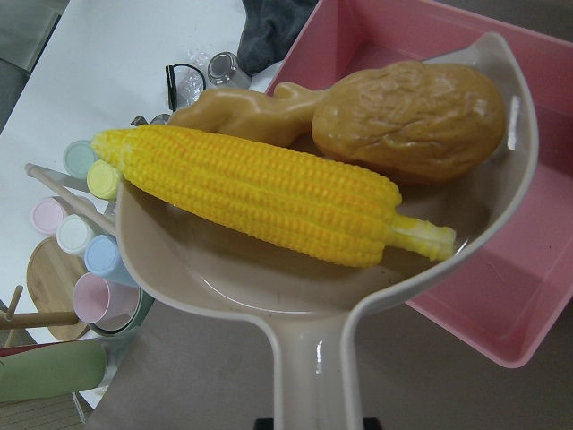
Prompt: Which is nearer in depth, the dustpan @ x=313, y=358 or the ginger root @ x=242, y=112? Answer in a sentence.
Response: The dustpan is in front.

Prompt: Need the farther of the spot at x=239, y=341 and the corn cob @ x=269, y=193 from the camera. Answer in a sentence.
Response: The more distant is the spot at x=239, y=341.

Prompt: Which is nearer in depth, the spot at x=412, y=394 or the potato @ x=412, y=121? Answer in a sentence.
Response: The potato @ x=412, y=121 is nearer the lens.

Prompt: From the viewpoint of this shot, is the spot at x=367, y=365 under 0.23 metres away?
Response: No.

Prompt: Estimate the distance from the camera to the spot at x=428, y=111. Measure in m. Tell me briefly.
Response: Depth: 0.166 metres.

